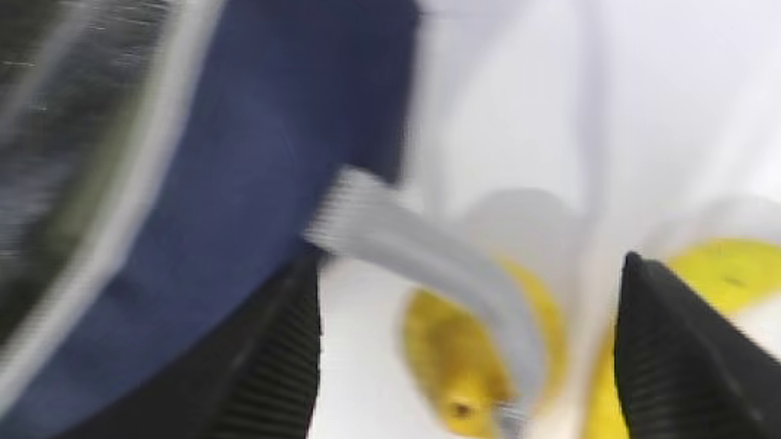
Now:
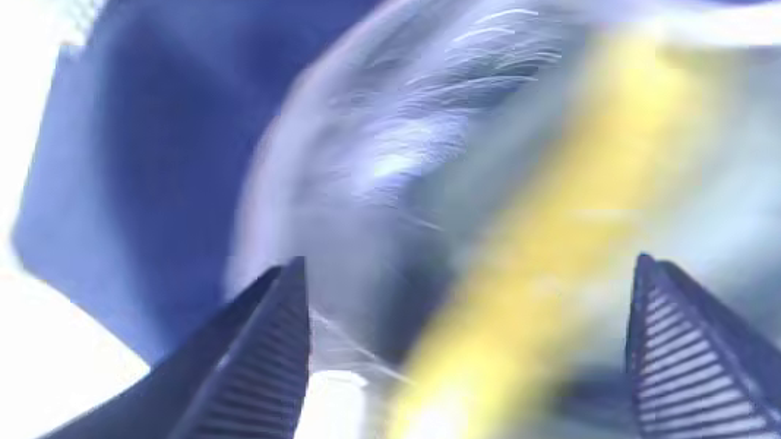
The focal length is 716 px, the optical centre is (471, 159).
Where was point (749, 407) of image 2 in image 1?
on the gripper
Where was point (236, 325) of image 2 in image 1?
on the gripper
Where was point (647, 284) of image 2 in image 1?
on the gripper
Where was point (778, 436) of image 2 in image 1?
on the gripper
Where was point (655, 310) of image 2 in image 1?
on the gripper
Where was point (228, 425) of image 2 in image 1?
on the gripper
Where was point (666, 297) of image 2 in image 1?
on the gripper
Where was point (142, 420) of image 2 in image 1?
on the gripper
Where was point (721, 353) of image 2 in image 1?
on the gripper
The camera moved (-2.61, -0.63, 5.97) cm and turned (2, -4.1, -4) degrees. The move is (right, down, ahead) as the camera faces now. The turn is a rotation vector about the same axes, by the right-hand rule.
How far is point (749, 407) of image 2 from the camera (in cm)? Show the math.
In image 1: it moves with the camera, so can't triangulate
Estimated depth ≈ 7.8 cm
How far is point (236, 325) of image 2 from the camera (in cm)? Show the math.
In image 1: it moves with the camera, so can't triangulate
Estimated depth ≈ 9.5 cm
